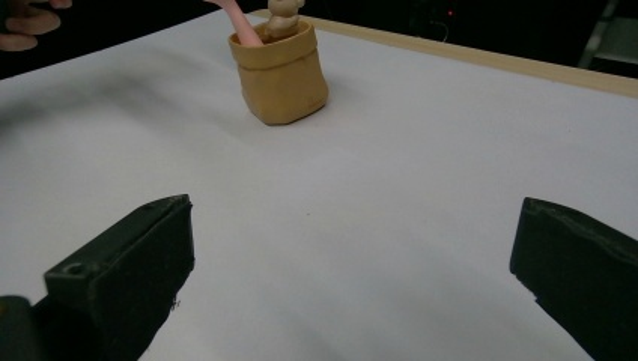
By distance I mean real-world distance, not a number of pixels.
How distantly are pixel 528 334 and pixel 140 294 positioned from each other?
6.77 inches

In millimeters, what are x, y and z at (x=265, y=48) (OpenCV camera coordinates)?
(-43, -107, 266)

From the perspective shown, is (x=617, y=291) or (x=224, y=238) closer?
(x=617, y=291)

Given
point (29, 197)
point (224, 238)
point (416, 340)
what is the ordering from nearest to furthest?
point (416, 340), point (224, 238), point (29, 197)

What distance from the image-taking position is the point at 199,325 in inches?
6.99

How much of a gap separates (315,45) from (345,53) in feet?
0.493

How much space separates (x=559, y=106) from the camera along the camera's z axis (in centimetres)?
29.5

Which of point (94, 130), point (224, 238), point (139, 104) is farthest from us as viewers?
point (139, 104)

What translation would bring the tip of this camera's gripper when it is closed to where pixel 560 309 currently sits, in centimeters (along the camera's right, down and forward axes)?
(4.5, 2.2, -4.0)

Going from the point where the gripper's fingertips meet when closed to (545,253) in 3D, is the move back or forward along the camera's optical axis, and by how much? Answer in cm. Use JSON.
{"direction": "back", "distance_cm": 3.8}

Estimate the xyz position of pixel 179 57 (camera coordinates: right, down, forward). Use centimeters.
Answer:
(-20.4, -18.1, 48.0)

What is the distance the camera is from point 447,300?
17.3 centimetres

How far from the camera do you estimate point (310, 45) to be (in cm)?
28.6

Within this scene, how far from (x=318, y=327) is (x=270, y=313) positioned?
2.8 centimetres

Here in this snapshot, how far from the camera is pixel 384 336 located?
0.536 feet

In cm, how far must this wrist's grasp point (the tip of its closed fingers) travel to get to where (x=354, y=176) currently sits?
14.1

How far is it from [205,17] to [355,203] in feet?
1.879

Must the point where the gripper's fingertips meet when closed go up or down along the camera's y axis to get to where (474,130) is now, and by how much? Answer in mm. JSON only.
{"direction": "up", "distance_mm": 50}

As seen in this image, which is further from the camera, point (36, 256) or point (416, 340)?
point (36, 256)

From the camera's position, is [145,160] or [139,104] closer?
[145,160]

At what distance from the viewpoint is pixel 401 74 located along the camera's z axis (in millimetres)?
369

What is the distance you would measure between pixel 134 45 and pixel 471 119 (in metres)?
0.540

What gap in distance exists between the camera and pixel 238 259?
20.6 centimetres

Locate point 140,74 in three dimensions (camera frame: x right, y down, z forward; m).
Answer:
(-0.246, -0.147, 0.450)

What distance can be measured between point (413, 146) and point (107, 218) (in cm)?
24.6

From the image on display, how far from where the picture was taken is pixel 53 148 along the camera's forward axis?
32.9 cm

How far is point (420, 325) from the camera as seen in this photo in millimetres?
165
